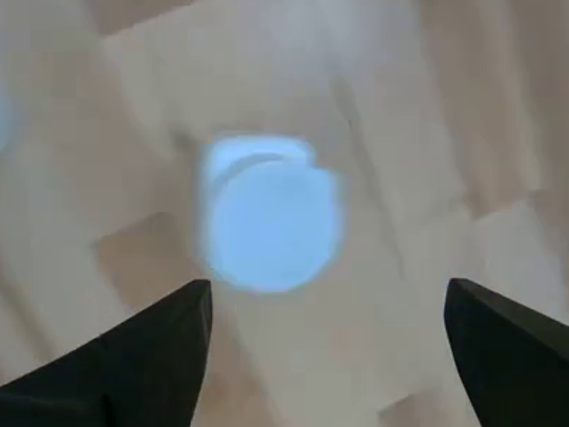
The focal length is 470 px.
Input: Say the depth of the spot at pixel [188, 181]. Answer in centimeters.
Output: 20.7cm
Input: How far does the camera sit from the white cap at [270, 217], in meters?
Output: 0.132m
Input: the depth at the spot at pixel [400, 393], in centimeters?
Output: 26.2cm
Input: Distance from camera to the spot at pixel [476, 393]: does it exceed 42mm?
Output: yes
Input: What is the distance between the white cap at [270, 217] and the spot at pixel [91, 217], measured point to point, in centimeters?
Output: 10.4cm
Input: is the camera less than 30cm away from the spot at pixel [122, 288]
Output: yes
